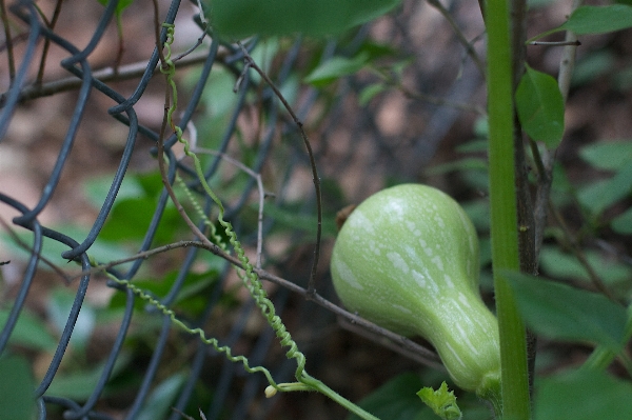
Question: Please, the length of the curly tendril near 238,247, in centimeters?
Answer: 16 cm.

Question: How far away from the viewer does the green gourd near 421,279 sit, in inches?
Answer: 15 in.

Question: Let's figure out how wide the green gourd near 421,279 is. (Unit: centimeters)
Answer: 6 cm.

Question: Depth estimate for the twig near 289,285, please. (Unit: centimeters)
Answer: 37 cm.

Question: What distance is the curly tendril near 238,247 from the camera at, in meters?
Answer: 0.36 m.

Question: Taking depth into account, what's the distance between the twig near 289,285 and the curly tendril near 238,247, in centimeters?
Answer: 3 cm.

